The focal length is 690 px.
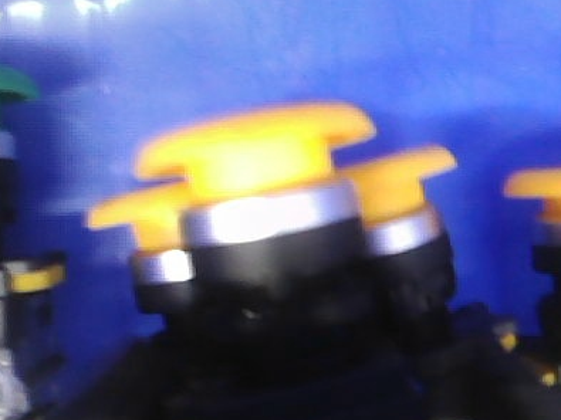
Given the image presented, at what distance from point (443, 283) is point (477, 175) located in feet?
0.118

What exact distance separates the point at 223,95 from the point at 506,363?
9.1 centimetres

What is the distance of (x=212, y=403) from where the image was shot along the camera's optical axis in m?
0.102

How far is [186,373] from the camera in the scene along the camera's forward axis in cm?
11.1

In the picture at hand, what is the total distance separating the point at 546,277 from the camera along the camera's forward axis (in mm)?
159

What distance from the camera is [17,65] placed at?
0.161m

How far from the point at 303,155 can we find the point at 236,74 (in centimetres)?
6.2

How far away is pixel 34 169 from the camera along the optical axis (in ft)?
0.523

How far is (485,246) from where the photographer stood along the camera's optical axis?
0.519ft

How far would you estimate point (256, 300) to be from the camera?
103mm

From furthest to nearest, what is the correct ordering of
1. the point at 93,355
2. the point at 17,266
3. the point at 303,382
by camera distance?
the point at 93,355 > the point at 17,266 > the point at 303,382

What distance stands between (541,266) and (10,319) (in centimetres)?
10.4

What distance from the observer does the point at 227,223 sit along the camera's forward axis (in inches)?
4.04

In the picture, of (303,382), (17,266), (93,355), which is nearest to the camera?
(303,382)

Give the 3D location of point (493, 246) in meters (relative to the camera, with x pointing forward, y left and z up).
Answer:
(0.158, -0.049, -0.008)

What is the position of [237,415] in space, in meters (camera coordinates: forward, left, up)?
(0.101, 0.006, -0.030)

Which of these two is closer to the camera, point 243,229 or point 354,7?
point 243,229

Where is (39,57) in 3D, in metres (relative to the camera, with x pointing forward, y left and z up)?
(0.161, 0.054, 0.034)

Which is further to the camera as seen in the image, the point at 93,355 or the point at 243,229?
the point at 93,355

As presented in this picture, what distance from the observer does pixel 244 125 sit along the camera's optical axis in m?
0.103

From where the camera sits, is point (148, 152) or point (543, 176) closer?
point (148, 152)

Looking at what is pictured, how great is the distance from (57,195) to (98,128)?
0.69 inches
